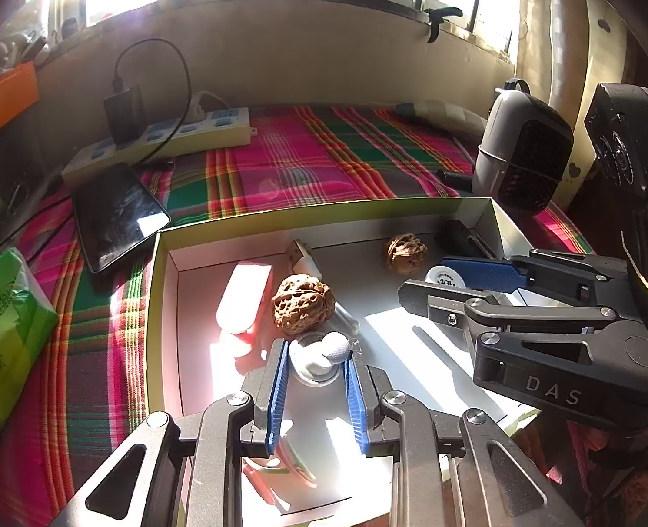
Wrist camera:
[INFO] the point at [320, 352] z-depth (cm): 10.8
[INFO] the point at [108, 294] camera depth (cm): 13.4
[INFO] the point at [426, 169] camera depth (cm): 28.2
[INFO] depth to the point at [408, 158] (cm): 29.4
